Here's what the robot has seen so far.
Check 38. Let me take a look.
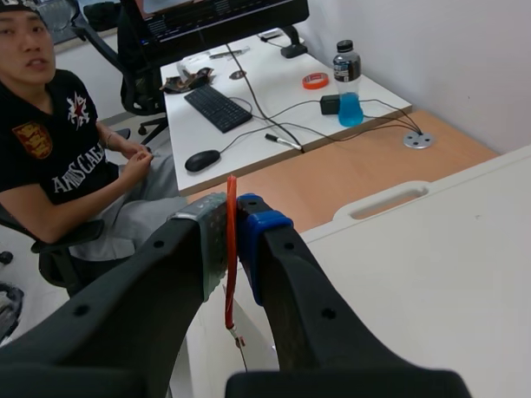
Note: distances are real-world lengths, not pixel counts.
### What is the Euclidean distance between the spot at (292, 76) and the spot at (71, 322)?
1317 mm

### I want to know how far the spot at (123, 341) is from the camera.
68 mm

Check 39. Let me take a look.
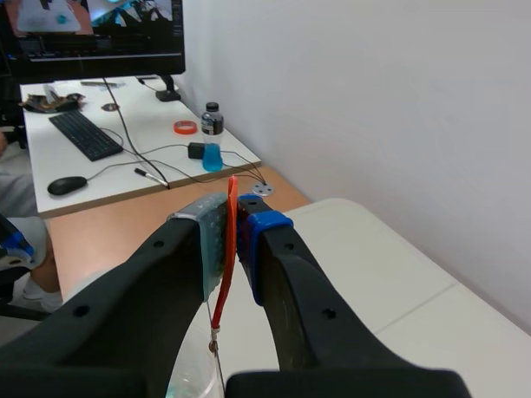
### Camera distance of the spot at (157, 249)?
87 mm

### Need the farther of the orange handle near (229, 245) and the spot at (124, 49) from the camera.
the spot at (124, 49)

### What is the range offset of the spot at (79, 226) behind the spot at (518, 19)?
393 mm

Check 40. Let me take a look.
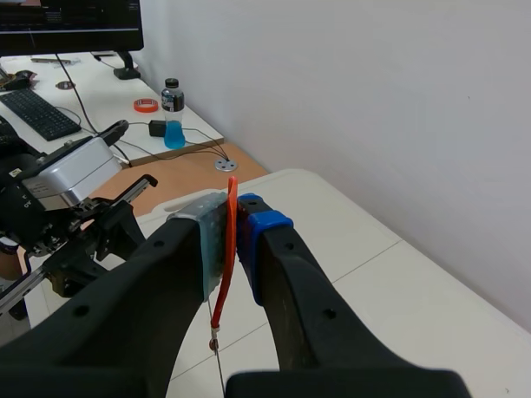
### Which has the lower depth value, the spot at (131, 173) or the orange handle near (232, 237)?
the orange handle near (232, 237)

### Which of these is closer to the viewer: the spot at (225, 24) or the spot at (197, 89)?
the spot at (225, 24)

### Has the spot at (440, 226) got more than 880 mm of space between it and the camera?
no

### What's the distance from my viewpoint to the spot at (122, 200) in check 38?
1130 mm

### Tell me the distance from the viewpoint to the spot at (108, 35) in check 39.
1195 mm

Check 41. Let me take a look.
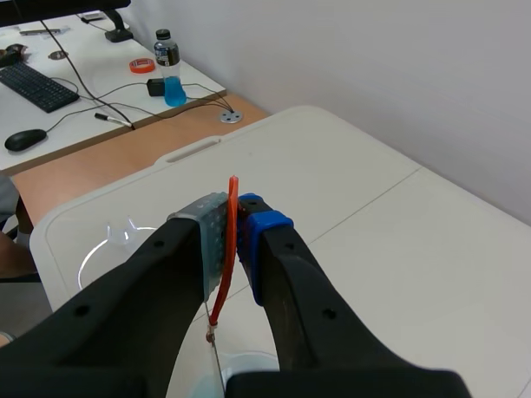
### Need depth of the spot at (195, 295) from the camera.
103 mm

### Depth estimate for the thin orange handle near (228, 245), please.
120 mm

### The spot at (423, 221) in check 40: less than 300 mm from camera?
no

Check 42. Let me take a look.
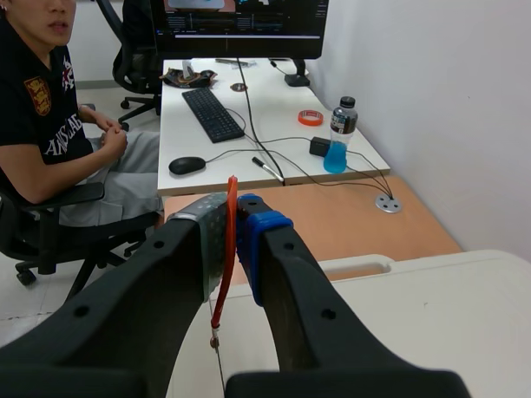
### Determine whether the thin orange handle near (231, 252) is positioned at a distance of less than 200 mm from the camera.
yes

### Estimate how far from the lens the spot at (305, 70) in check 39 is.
902 mm

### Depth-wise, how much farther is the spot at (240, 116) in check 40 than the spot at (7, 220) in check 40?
872 mm

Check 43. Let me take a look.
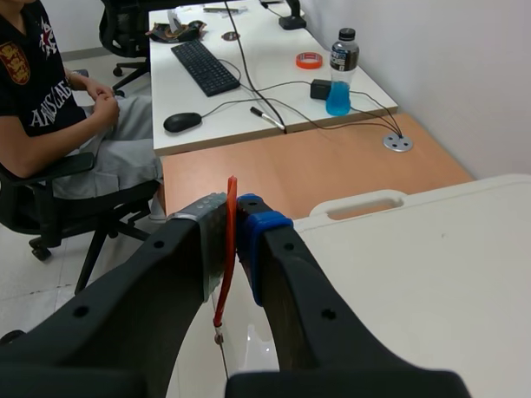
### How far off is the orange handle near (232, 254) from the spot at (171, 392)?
252 mm

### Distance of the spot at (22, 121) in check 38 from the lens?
906 mm

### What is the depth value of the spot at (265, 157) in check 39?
1198 mm

